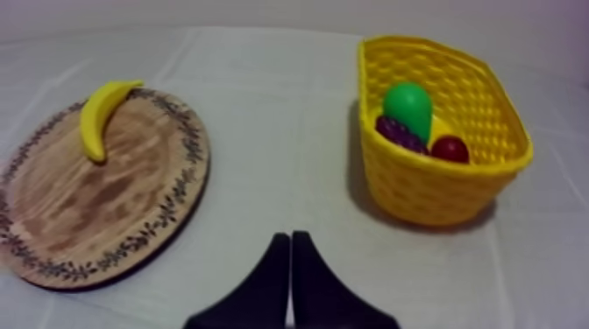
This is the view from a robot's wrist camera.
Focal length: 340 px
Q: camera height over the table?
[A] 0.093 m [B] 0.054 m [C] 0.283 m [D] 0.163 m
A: C
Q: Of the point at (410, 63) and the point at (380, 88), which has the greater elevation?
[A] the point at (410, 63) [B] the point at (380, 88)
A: A
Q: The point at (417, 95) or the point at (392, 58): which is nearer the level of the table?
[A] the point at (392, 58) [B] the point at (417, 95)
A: B
